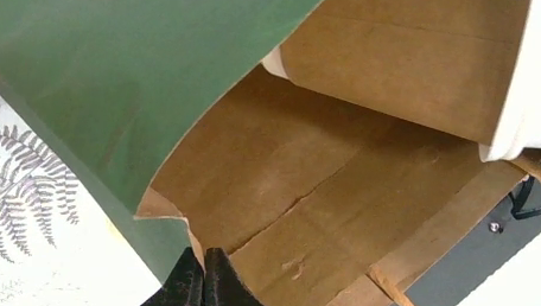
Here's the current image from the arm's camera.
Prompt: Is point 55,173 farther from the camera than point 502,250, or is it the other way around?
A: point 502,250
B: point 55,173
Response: A: point 502,250

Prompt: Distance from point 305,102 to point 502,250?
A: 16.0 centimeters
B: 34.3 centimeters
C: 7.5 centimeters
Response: B: 34.3 centimeters

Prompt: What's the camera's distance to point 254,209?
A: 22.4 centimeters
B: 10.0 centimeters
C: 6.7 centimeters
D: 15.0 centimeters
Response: A: 22.4 centimeters

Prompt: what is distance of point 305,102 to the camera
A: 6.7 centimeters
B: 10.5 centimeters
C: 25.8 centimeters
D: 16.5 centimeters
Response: C: 25.8 centimeters

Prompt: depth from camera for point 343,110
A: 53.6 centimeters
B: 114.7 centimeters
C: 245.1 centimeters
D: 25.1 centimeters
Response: D: 25.1 centimeters

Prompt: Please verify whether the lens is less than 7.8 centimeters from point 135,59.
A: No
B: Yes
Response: A: No

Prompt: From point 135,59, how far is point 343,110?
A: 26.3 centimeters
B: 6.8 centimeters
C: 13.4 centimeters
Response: C: 13.4 centimeters

